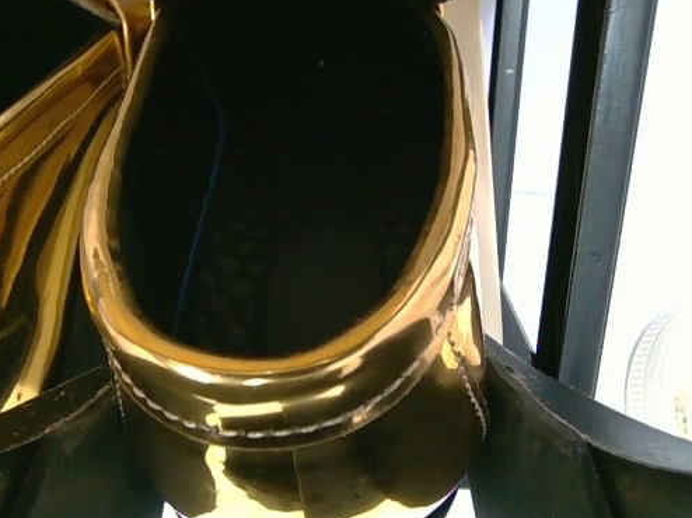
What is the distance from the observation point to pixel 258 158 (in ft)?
0.50

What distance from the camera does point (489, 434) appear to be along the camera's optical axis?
0.08 metres

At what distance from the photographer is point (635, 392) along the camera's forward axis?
1.216 ft

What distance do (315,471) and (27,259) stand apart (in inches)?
3.31

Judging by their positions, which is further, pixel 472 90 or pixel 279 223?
pixel 472 90

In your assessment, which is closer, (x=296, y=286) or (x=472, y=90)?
(x=296, y=286)

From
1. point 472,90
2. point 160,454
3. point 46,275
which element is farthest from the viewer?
point 472,90

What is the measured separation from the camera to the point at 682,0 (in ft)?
1.00

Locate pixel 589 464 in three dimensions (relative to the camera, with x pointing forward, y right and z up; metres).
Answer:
(0.062, 0.027, -0.023)

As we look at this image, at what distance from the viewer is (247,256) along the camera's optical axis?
143mm

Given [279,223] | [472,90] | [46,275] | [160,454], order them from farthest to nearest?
[472,90] > [279,223] > [46,275] > [160,454]

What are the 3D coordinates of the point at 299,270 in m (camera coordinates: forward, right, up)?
(0.144, -0.012, -0.003)

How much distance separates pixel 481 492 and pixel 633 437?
26 mm

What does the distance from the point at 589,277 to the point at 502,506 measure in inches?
3.63

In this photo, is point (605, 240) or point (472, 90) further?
point (472, 90)

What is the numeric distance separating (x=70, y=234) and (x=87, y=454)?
0.08m

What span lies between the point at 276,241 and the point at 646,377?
1.049 feet

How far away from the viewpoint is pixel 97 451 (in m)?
0.07

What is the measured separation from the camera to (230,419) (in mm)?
76

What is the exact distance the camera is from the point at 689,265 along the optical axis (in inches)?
16.86

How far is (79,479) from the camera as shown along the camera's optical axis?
0.06 meters

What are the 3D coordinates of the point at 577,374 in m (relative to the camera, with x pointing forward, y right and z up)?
(0.162, 0.068, -0.034)

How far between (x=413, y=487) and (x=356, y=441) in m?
0.02
